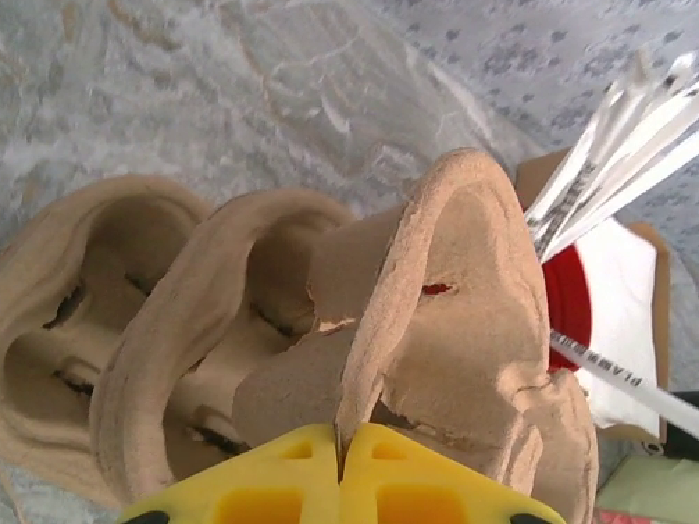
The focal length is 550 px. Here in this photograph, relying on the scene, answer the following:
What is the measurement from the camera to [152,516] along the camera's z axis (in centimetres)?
6.2

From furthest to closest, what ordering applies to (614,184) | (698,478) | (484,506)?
(698,478) → (614,184) → (484,506)

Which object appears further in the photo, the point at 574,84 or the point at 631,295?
the point at 631,295

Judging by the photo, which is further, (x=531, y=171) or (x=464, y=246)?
(x=531, y=171)

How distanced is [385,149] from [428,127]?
0.201 ft

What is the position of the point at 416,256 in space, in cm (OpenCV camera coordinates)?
(1.3, -0.1, 10.4)

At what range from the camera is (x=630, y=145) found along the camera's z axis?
253 millimetres

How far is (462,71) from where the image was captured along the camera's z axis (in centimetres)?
50.4

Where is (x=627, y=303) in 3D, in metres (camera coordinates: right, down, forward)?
(0.274, 0.041, 0.546)

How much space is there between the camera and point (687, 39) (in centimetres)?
44.3

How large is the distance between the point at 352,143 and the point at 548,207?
0.538 feet

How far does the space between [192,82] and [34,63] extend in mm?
83

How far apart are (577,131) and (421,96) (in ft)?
0.73

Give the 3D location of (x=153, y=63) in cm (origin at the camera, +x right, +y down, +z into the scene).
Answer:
(-10.8, -11.0, 29.5)

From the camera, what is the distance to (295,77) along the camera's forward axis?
36.3 cm

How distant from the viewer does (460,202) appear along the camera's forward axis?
4.99 inches

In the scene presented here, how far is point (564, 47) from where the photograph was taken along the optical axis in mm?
467

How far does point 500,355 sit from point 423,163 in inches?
11.96

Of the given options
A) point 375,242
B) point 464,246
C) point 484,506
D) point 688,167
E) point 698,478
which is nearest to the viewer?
point 484,506

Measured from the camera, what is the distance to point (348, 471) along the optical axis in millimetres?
74

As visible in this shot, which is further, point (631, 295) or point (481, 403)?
point (631, 295)

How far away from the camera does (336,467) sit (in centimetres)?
7.4

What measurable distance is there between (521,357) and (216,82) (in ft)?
0.81
